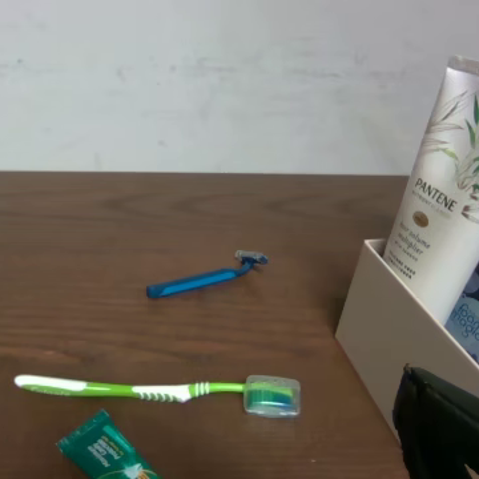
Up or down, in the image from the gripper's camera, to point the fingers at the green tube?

down

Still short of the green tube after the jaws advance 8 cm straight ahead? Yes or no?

yes

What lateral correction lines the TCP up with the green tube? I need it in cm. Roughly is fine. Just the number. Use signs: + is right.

-5

